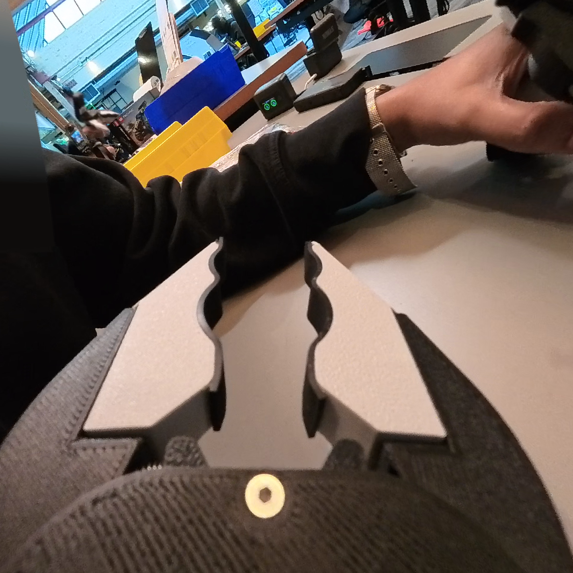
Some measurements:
Q: The spot at (81, 413) — depth?
1: 6.4 cm
2: 3.3 cm
A: 1
Q: Of the spot at (521, 106) and the spot at (361, 432), which has the smaller depth?
1: the spot at (361, 432)
2: the spot at (521, 106)
A: 1
Q: camera to the spot at (505, 50) distance pls
1: 28.0 cm
2: 17.1 cm
3: 74.8 cm
4: 45.8 cm
A: 2
Q: What's the camera depth reading for the spot at (380, 359)?
1: 8.0 cm
2: 33.3 cm
3: 3.9 cm
4: 16.3 cm
A: 1
